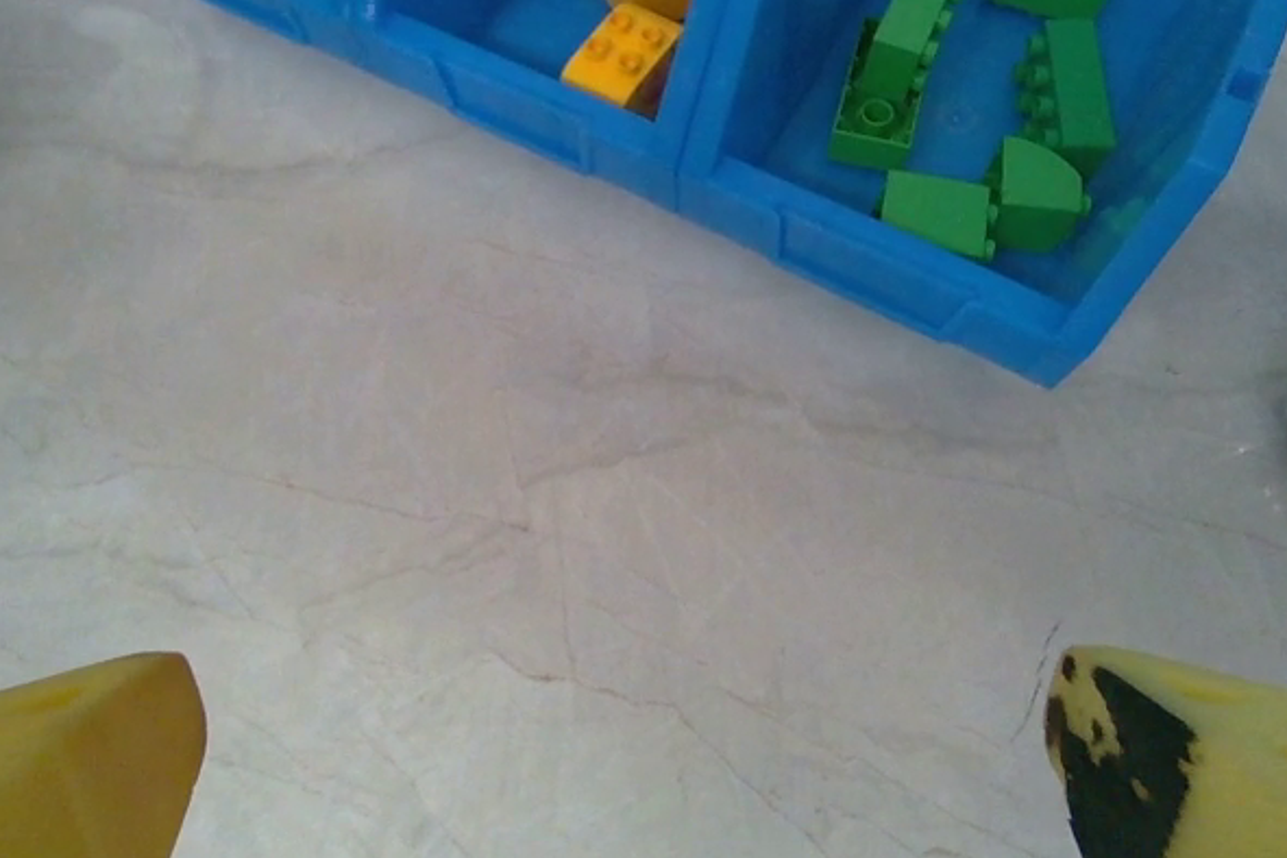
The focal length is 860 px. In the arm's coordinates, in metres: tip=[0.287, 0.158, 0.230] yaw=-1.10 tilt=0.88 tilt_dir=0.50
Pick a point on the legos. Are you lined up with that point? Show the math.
Legos: pixel (920, 11)
Going straight down, the gripper lands at: (646, 739)
Error right in the picture: about 0.112 m
Error up in the picture: about 0.254 m
Picture right, in the arm's axes = (cos(yaw), sin(yaw)) = (cos(-1.10), sin(-1.10)) = (0.454, -0.891)
Picture up, in the arm's axes = (-sin(yaw), cos(yaw)) = (0.891, 0.454)
Move = error right * picture right + error up * picture up = 0.112 * (0.454, -0.891) + 0.254 * (0.891, 0.454) = (0.277, 0.016) m
New position = tip + move = (0.287, 0.158) + (0.277, 0.016) = (0.564, 0.174) m
Length of the move = sqrt(0.277^2 + 0.016^2) = 0.277 m
Lined up (within 0.02 m)? 0.277 >= 0.02, so no
